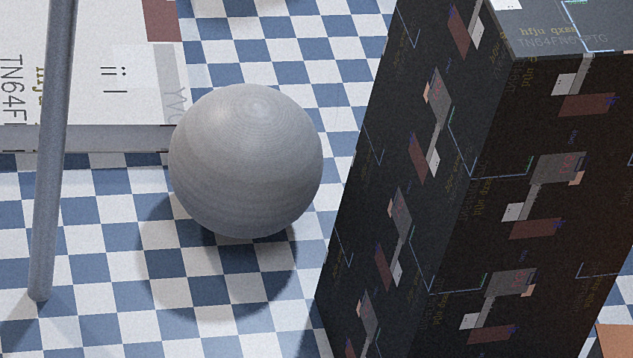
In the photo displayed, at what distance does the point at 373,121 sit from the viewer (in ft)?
1.704

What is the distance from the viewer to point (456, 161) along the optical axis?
18.00 inches

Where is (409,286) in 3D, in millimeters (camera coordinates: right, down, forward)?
(28, 33, 501)

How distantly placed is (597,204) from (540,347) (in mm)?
70

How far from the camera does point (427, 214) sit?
1.580 feet

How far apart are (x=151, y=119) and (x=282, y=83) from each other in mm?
71

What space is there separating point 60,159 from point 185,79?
125mm

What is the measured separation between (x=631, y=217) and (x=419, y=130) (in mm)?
68

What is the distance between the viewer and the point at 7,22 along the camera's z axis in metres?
0.642

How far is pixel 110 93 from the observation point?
62.6 cm

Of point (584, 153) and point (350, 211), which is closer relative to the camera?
point (584, 153)

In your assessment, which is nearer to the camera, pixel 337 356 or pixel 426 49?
pixel 426 49

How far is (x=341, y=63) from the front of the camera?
0.684 meters

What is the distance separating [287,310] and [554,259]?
0.433 ft

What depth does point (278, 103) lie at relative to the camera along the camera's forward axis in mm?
582

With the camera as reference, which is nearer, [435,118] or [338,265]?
[435,118]

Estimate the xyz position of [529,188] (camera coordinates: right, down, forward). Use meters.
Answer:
(0.060, 0.003, 0.459)

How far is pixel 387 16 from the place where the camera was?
0.709m

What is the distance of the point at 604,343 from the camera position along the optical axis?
1.854 ft

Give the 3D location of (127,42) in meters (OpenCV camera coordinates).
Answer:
(-0.075, -0.054, 0.647)
